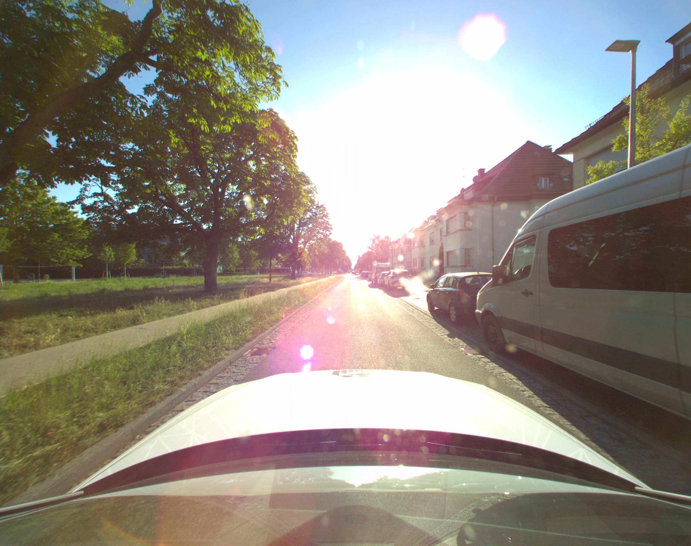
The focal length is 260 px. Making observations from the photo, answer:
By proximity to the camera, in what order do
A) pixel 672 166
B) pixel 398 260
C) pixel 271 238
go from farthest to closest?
pixel 398 260 > pixel 271 238 > pixel 672 166

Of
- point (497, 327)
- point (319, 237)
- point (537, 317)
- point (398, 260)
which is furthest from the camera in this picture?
point (398, 260)

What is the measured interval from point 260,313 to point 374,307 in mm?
4936

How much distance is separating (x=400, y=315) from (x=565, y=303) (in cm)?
601

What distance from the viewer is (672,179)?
2160 mm

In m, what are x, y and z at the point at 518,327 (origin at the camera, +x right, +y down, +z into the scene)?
(2.78, 0.86, 4.09)

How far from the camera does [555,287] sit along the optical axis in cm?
331

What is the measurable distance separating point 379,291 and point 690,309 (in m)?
17.2

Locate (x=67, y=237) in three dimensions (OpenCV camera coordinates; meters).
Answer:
(-31.79, -4.06, 30.29)

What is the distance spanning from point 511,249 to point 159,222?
13785 mm

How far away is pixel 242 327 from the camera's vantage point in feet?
21.3

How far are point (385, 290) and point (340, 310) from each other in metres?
10.6

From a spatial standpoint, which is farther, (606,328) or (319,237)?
(319,237)

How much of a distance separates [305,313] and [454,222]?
745 inches

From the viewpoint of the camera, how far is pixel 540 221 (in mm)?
3701

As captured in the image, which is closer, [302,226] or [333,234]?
[302,226]

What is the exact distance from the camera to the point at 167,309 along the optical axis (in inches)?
356

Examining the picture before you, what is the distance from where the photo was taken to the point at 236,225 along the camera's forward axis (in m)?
16.3

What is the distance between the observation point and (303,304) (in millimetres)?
11771

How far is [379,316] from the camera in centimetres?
887

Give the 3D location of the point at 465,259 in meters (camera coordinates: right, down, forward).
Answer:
(10.32, -1.11, 21.98)

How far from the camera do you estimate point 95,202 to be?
10.9 m
